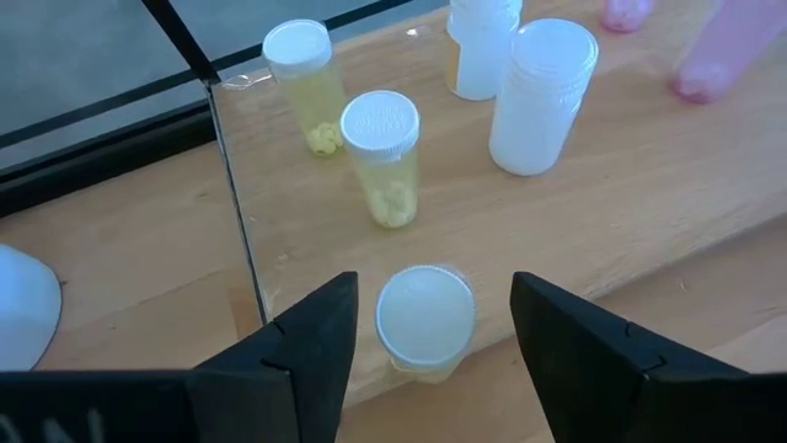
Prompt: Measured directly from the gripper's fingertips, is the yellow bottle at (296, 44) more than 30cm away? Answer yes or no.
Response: No.

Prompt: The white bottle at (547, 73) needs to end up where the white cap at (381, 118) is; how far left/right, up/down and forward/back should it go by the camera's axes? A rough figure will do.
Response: Left by 6cm, down by 2cm and back by 1cm.

